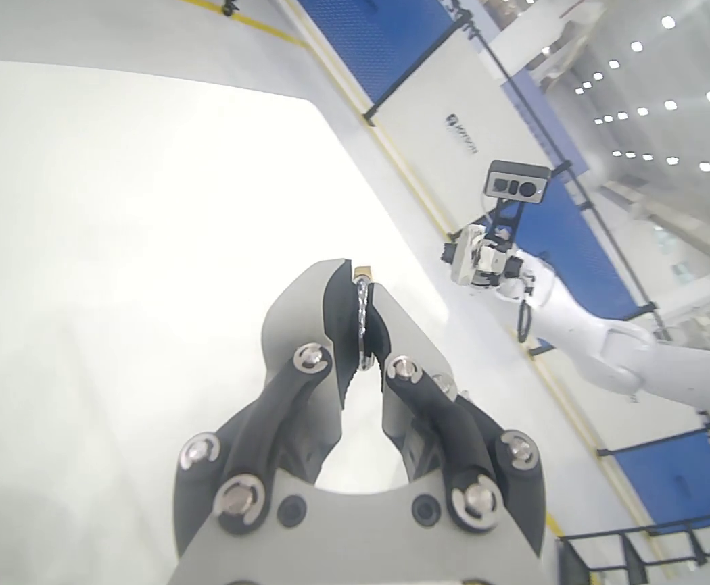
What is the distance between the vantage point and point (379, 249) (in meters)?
0.66

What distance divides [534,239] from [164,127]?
3176mm

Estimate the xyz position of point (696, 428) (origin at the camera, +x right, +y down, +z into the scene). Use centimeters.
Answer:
(338.5, 135.9, 284.0)

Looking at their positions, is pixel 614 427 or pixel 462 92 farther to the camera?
pixel 614 427

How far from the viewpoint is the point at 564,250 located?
9.270 feet

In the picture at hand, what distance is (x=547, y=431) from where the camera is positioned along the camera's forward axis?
270.3 centimetres

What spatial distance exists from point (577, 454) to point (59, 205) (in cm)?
402.2

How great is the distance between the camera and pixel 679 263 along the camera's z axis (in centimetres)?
403.6

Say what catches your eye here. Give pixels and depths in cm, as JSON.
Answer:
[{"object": "steel shackle", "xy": [361, 322], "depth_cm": 12.3}]

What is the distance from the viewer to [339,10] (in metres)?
2.75

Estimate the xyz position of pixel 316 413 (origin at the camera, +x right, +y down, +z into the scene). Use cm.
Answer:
(-1.1, 3.3, 8.8)

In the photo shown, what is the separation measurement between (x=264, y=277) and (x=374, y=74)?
3193mm

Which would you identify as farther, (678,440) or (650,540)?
(650,540)

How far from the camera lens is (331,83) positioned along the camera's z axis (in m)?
2.95

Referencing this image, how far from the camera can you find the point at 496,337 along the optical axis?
2996 millimetres

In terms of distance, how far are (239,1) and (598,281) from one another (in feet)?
12.27

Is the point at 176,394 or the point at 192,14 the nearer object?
the point at 176,394

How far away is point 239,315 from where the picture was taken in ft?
1.14
